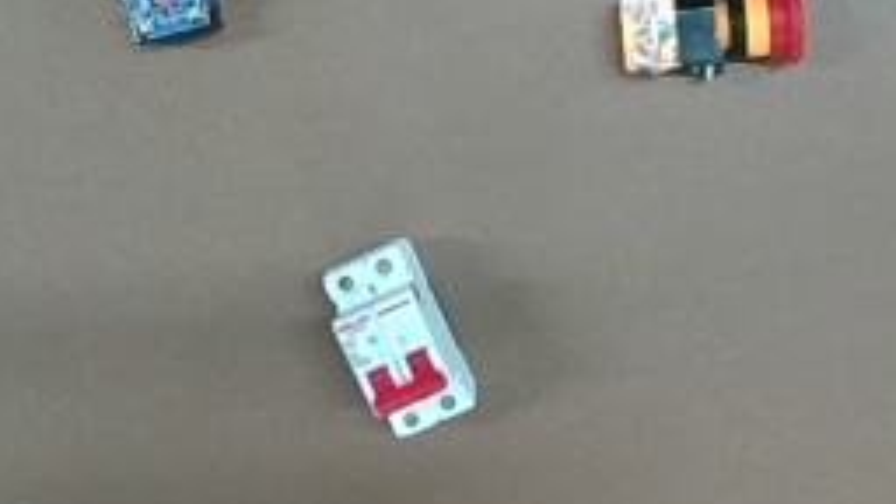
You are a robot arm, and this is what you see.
Any idea how wide the white breaker is?
a) 2.3 cm b) 4.3 cm
b)
Quick question, how long is the white breaker?
a) 3.4 cm b) 5.1 cm c) 2.3 cm d) 7.8 cm
d)
